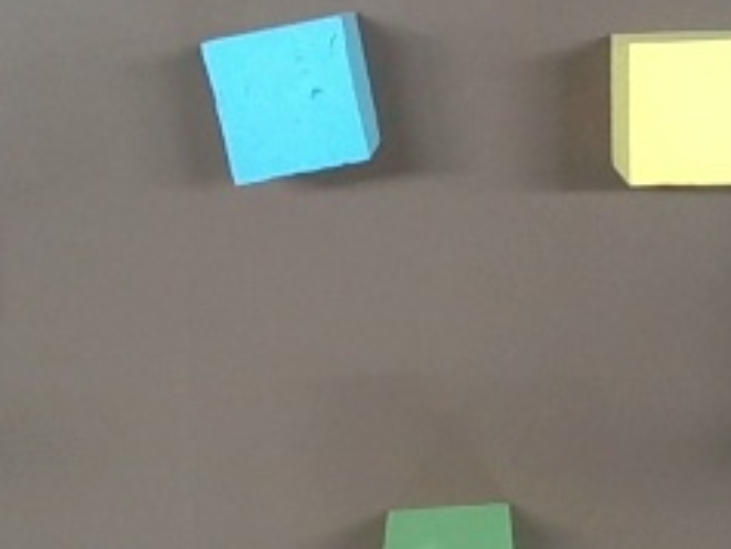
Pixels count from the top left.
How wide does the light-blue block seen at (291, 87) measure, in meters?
0.062 m
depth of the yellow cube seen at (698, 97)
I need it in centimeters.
48.1 cm
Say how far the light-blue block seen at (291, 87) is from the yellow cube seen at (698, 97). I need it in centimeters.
16.5 cm
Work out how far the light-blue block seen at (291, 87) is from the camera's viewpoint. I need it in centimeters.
48.6 cm
